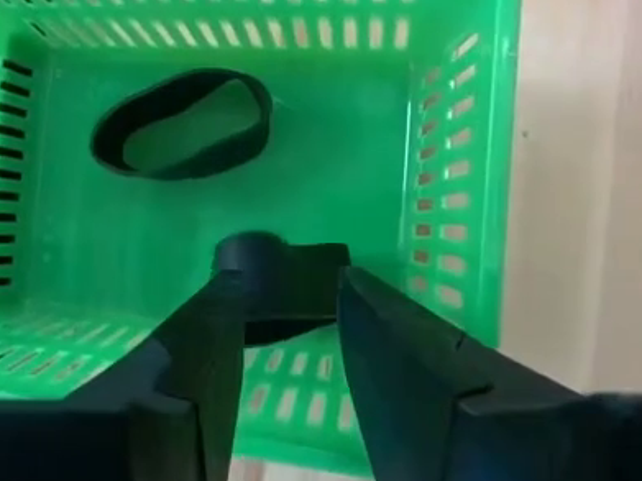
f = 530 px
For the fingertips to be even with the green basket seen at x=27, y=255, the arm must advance 2.5 inches.
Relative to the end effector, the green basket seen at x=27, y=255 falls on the left.
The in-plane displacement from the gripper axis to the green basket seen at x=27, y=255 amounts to 3.3 inches to the left and 0.9 inches down.
